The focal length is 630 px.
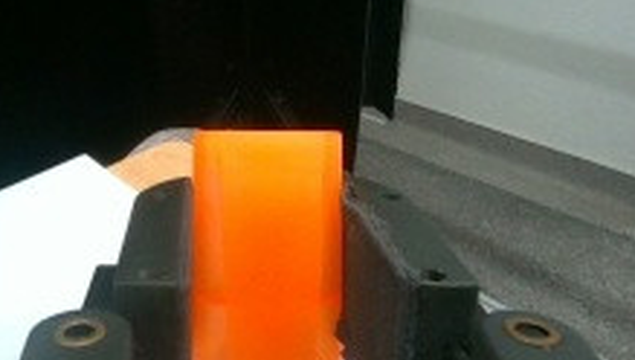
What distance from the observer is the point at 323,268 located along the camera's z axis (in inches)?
3.56

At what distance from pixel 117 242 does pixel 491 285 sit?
1.07 metres

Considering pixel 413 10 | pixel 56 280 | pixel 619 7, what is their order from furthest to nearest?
pixel 413 10 > pixel 619 7 > pixel 56 280

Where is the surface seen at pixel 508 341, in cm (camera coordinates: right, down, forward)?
(2.0, 1.7, 6.9)

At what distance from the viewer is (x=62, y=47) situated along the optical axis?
1.05m

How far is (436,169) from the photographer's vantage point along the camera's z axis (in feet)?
5.71

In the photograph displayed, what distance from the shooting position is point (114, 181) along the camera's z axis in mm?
499

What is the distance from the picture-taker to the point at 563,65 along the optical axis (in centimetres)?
155.8

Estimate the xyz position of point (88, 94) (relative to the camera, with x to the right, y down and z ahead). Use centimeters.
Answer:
(-42.6, -16.1, 113.0)

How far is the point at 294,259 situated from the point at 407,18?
5.780 feet

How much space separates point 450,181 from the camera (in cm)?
169.0

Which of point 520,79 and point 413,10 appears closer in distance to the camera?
point 520,79

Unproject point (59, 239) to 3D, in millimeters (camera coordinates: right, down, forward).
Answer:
(-187, 43, 435)

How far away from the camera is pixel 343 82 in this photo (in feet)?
4.38

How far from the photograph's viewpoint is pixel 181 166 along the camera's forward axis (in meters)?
0.56

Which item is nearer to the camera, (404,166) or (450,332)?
(450,332)

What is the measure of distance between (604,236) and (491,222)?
0.23 meters

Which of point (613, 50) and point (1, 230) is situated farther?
point (613, 50)

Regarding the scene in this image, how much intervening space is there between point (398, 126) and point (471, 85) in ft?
0.84

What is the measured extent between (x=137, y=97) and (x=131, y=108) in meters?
0.03

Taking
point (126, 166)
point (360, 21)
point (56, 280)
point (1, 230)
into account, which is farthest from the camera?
point (360, 21)

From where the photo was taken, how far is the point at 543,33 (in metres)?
1.56
